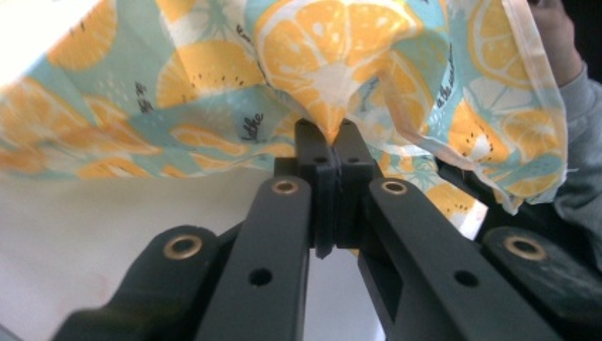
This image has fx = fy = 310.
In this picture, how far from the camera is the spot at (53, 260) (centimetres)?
21.1 cm.
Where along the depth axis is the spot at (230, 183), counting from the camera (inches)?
11.6 in.
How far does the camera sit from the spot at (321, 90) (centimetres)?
10.0 cm.
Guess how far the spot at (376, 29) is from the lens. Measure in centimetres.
9.5 cm.
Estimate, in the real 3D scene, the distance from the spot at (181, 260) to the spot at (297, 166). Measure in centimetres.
4.5 cm.
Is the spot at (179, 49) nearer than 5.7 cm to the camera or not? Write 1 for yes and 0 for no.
0
